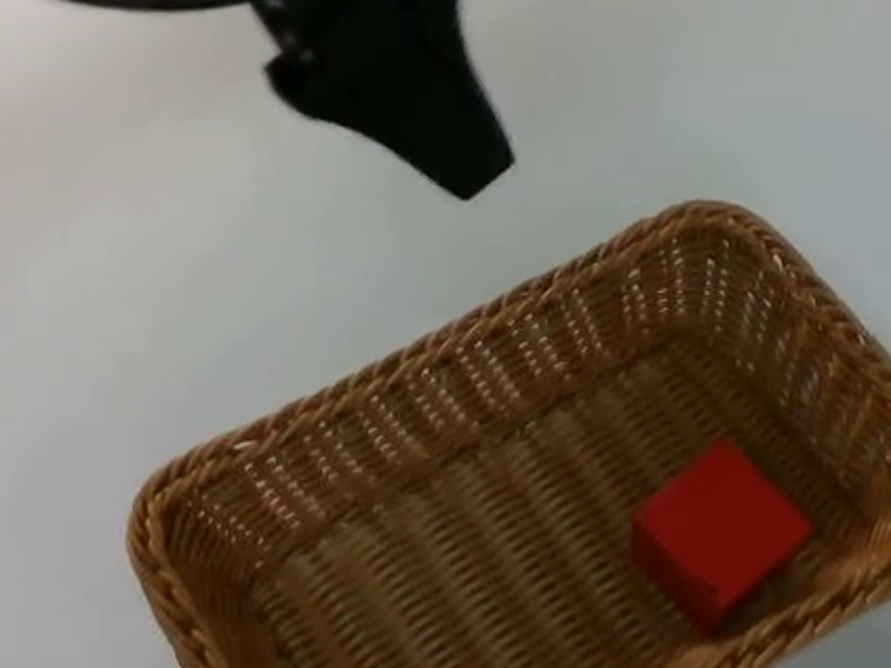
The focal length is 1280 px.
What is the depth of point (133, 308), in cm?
61.3
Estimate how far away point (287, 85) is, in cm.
33.8
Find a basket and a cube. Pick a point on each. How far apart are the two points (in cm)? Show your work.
Basket: pixel (548, 298), depth ≈ 53.8 cm
Cube: pixel (719, 532), depth ≈ 48.8 cm
Gap across the image ≈ 11.7 cm
Depth gap = 53.8 - 48.8 = 5.0 cm
Straight-line distance = √(gap across the image² + depth gap²) = √(11.7² + 5.0²) = 12.7 cm
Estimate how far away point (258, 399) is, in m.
0.590
